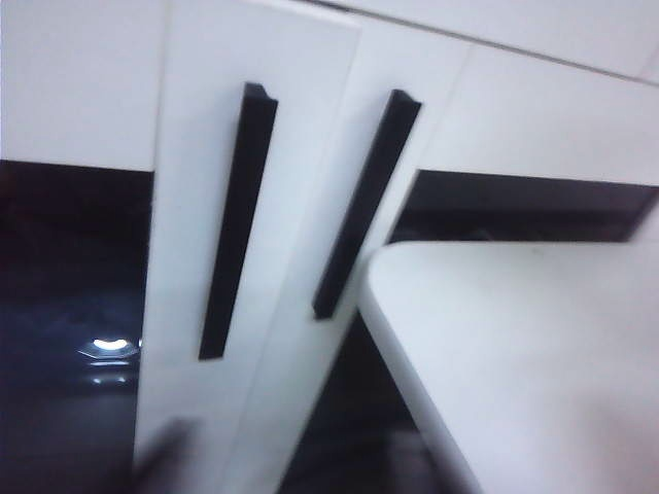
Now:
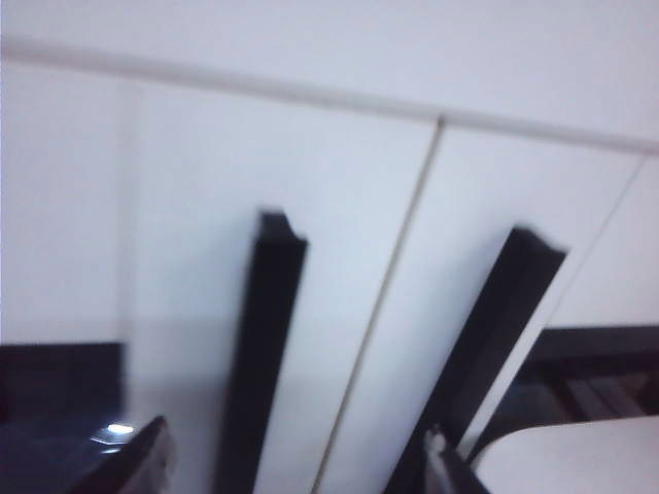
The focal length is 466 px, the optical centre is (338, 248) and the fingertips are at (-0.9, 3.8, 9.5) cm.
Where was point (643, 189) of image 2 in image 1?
[474, 67]
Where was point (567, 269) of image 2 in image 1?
[427, 121]
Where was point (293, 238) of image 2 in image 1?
[268, 98]
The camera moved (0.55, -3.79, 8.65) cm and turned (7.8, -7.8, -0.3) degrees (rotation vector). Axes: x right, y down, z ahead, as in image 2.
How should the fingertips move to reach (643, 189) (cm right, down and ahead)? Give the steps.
Same point in image 1: (474, 67)
Lens distortion: small
With the camera's turn undone = (474, 67) rotated by (-7.8, 7.8, 0.3) degrees = (539, 131)
Parallax in x = 539 − 643 = -104 px
Pixels from centre = 539 − 338 = 201 px
Depth = (focal length × move right − pixels from centre × move ahead) / parallax = (466 × 0.55 − 201 × 8.65) / (-104) = (256.3 − 1738.65) / (-104) = -1482.35 / (-104) = 14.3 cm
Right of the camera = (x − centre x) × depth / focal length = (643 − 338) × 14.3 / 466 = 9.4 cm
Down from the camera = (y − centre y) × depth / focal length = (189 − 248) × 14.3 / 466 = -1.8 cm
Offset = (right, down, depth) − fingertips = (9.4, -1.8, 14.3) − (-0.9, 3.8, 9.5) = (10.3, -5.6, 4.8) cm
Would the fingertips close on that exact spot? no
